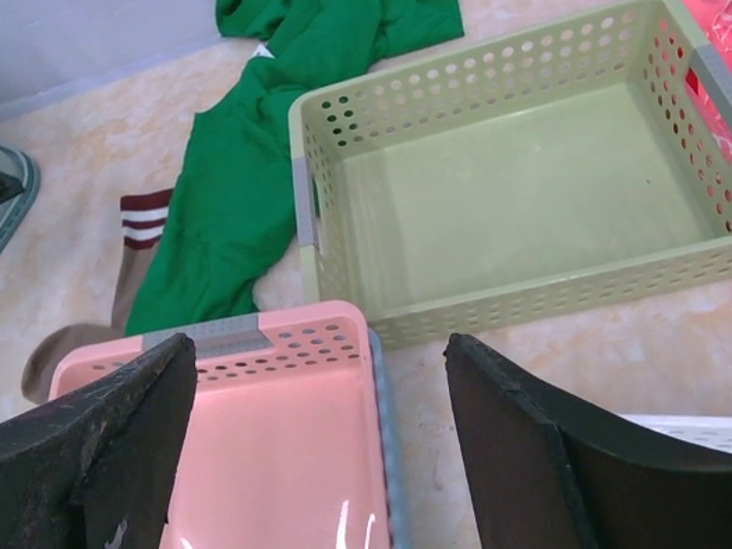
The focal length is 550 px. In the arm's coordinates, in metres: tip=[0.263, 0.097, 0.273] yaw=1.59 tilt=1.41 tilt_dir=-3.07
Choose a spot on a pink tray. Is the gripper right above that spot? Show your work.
Pink tray: at (276, 517)
Spot straight below the gripper: (447, 487)
Offset right in the image: about -0.109 m
Offset up in the image: about -0.018 m
Image right, in the arm's axes = (cos(yaw), sin(yaw)) = (cos(1.59), sin(1.59)) = (-0.019, 1.000)
Image up, in the arm's axes = (-sin(yaw), cos(yaw)) = (-1.000, -0.019)
Move = offset right * image right + offset up * image up = -0.109 * (-0.019, 1.000) + (-0.018) * (-1.000, -0.019) = (0.020, -0.109) m
New position = tip + move = (0.263, 0.097) + (0.020, -0.109) = (0.283, -0.012) m
Distance to move = sqrt(0.020^2 + (-0.109)^2) = 0.111 m
Lined up (within 0.02 m)? 0.111 >= 0.02, so no
